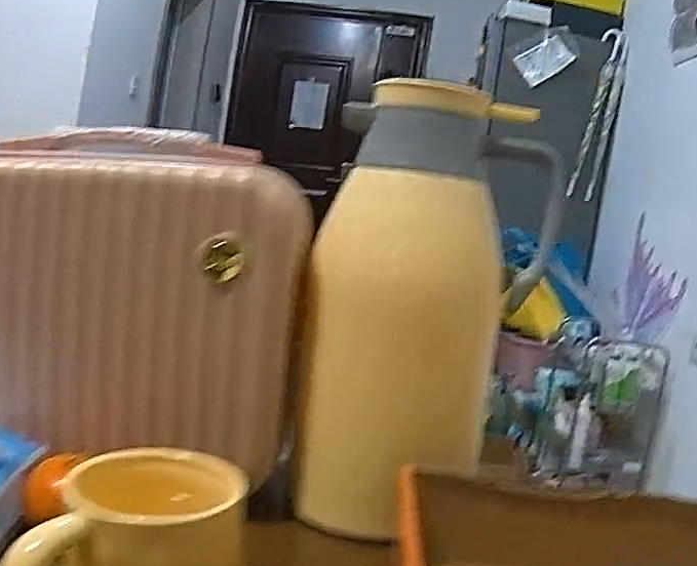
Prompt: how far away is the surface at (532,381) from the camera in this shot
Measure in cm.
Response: The camera is 262.0 cm from the surface at (532,381).

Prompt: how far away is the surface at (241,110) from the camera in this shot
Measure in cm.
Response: The camera is 482.3 cm from the surface at (241,110).

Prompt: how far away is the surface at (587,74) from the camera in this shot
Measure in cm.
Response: The camera is 299.8 cm from the surface at (587,74).

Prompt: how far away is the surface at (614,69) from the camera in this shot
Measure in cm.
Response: The camera is 296.2 cm from the surface at (614,69).

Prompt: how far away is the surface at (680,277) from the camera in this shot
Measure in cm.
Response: The camera is 207.8 cm from the surface at (680,277).

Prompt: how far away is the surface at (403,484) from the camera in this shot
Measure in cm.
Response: The camera is 42.9 cm from the surface at (403,484).

